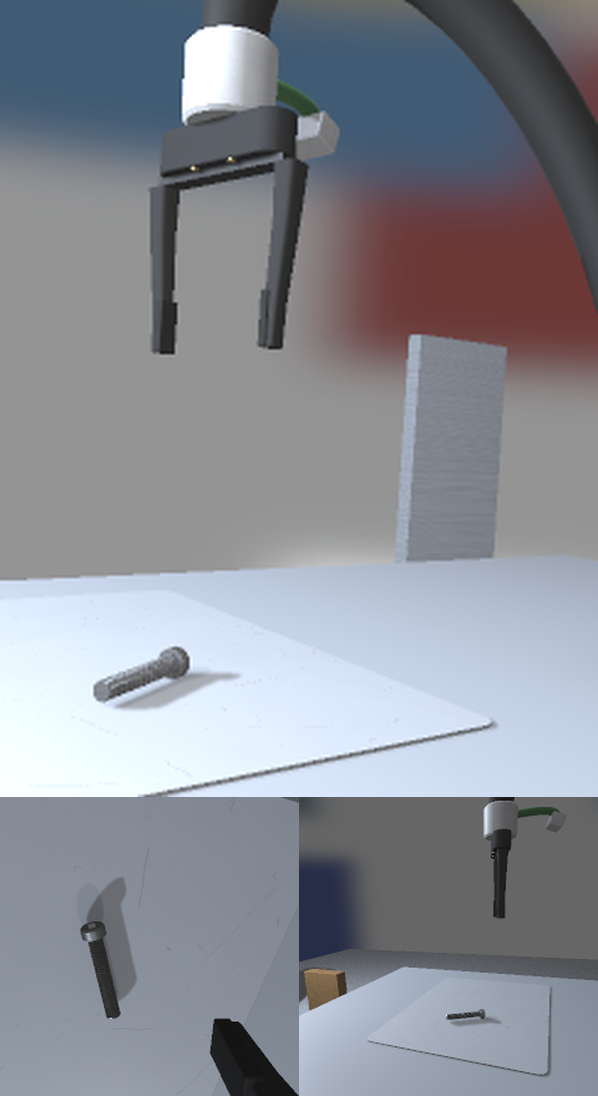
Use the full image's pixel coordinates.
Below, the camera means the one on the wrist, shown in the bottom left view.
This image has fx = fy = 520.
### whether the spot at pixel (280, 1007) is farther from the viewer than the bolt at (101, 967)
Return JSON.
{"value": true}

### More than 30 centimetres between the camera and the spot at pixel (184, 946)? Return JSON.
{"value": true}

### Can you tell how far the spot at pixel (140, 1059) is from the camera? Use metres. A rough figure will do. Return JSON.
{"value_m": 0.45}

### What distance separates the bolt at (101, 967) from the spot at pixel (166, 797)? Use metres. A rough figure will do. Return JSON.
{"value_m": 0.13}

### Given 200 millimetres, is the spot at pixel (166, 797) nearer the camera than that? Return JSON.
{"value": false}

